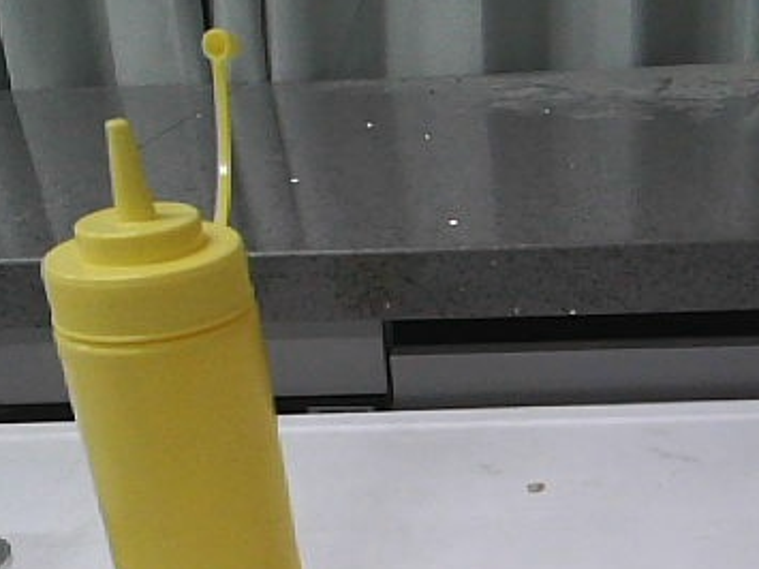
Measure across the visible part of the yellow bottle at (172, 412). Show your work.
Real span: about 5.8 cm
Endpoints: (80, 431), (271, 392)
Span in pixels = sqrt((271 - 80)^2 + (431 - 392)^2) = 195 px
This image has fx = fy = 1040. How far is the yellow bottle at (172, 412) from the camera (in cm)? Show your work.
Depth = focal length * real span / span in pixels = 1040 * 5.8 / 195 = 30.9 cm
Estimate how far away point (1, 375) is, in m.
0.588
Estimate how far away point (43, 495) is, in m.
0.518
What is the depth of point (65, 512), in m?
0.502
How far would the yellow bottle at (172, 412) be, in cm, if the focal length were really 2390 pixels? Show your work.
Depth = focal length * real span / span in pixels = 2390 * 5.8 / 195 = 71.1 cm
